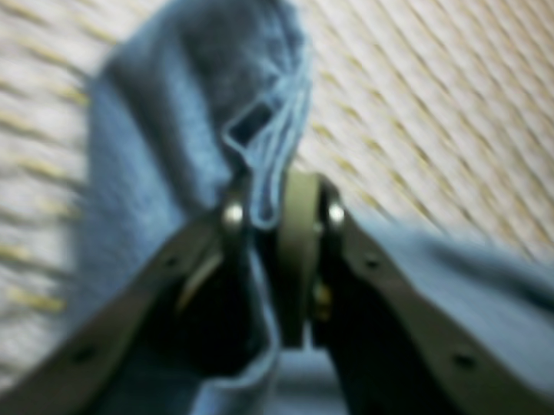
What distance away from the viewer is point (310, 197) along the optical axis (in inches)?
4.28

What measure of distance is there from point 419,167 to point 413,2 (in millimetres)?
139

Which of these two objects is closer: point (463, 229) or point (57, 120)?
point (57, 120)

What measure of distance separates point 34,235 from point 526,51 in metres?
0.396

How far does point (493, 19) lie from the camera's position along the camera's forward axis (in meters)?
0.358

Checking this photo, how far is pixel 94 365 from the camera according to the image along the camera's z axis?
2.31 inches

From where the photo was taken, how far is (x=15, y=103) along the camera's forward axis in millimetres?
187

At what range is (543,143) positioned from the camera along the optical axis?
0.336m

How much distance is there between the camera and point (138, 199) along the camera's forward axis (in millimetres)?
175

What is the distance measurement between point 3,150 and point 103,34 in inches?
3.04

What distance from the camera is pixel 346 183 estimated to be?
0.814ft

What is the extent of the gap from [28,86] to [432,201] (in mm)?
234

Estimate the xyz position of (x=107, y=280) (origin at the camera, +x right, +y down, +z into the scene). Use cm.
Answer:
(-7.1, 3.1, 17.1)

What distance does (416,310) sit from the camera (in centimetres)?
7.3

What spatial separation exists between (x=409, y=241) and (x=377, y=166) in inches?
1.99

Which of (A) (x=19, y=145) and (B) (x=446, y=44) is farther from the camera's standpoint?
(B) (x=446, y=44)

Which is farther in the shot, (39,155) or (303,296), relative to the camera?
(39,155)

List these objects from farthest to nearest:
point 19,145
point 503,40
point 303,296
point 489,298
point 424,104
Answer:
point 503,40
point 424,104
point 489,298
point 19,145
point 303,296

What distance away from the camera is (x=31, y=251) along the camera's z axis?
0.564 feet

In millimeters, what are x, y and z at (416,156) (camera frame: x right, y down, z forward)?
(91, -33, 276)

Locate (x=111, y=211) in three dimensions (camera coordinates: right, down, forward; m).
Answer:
(-0.070, 0.002, 0.175)

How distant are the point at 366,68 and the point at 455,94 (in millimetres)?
77

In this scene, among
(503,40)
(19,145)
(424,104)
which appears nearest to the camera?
(19,145)
